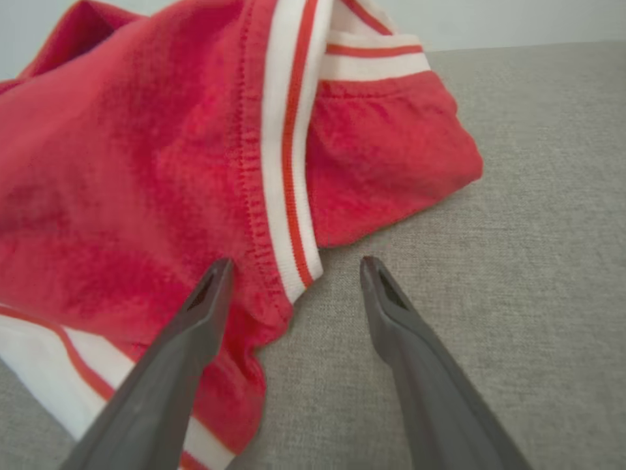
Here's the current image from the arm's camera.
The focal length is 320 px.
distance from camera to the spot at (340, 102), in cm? 11.0 cm from the camera.
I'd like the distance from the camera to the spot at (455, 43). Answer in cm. That's 44.5 cm.
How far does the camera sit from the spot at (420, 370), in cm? The depth is 7.0 cm.
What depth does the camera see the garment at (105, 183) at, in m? It's 0.087 m away.
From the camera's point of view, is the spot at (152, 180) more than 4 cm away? yep
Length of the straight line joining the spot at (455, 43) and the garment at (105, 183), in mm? 497 mm
